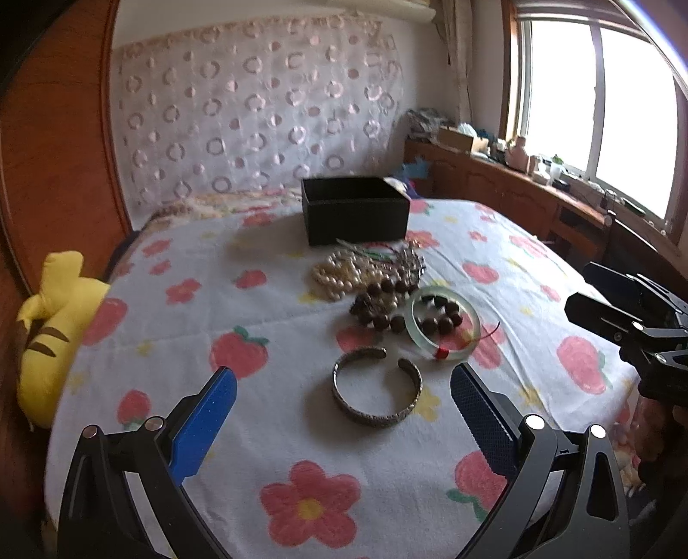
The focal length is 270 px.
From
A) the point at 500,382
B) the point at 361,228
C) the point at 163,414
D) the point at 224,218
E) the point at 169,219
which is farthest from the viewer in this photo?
the point at 169,219

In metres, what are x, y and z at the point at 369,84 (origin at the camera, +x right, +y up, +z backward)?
(0.208, 1.676, -1.647)

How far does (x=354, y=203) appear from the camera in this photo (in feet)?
0.97

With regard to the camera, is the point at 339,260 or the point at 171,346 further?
the point at 339,260

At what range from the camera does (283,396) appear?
16.5 centimetres

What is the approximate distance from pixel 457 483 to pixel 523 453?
0.09m

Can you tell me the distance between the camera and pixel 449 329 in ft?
0.68

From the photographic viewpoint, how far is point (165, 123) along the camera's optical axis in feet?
4.38

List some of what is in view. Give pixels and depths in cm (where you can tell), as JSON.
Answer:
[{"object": "yellow plush", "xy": [52, 327]}, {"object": "silver cuff", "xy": [376, 389], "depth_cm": 17.2}, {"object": "black box", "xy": [355, 211], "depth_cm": 30.2}, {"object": "bed", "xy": [267, 430], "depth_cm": 14.4}, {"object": "jade bangle", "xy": [445, 324]}]

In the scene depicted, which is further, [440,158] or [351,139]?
[351,139]

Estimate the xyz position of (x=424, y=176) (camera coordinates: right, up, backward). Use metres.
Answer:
(0.618, 0.893, -1.833)

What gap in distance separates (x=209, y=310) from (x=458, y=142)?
195.9 cm

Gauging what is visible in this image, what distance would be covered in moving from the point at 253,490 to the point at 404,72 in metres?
2.58

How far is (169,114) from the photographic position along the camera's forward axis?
1300mm

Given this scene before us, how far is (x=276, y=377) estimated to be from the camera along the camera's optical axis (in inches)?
6.93

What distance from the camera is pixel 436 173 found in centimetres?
181.5

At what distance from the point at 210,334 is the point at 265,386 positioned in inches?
2.97

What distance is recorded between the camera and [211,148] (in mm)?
1614
